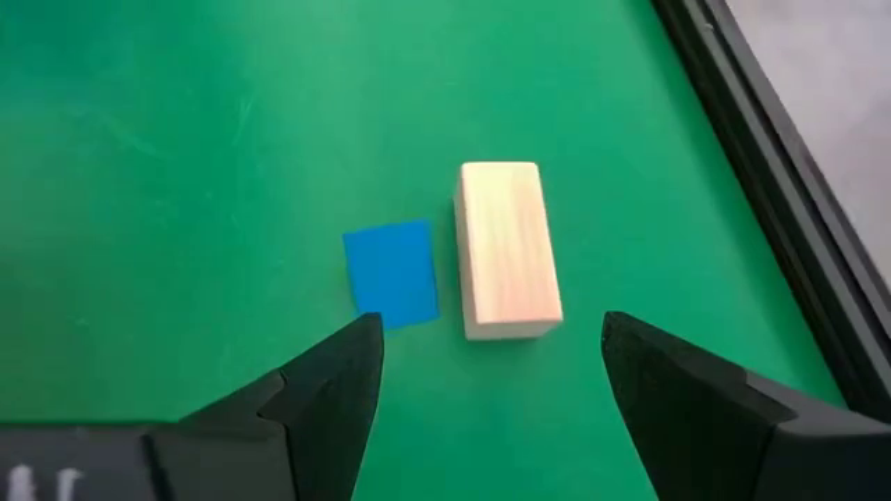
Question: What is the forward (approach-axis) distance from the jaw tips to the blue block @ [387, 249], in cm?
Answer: roughly 5.1 cm

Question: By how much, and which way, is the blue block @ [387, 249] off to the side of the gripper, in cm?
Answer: 3.1 cm to the left

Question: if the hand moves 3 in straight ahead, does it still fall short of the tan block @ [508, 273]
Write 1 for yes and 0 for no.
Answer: 0

